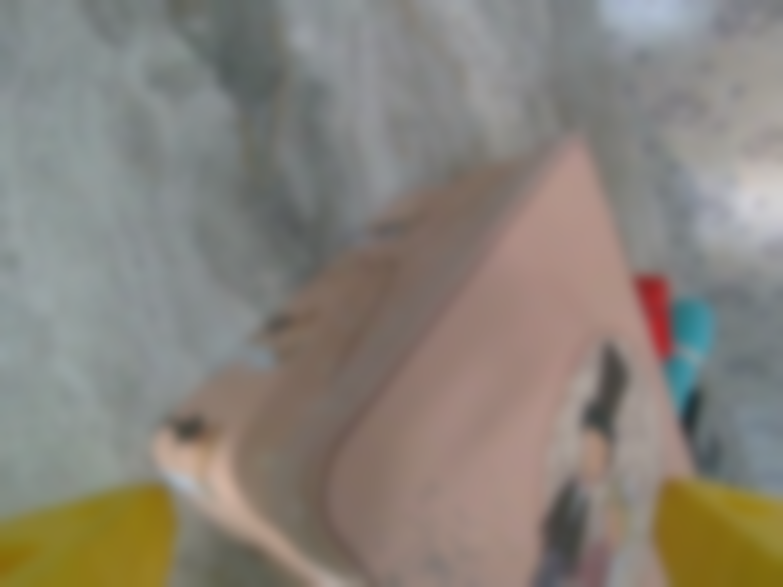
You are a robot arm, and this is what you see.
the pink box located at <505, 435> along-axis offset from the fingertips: 5.6 cm
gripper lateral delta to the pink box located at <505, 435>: right by 2.8 cm
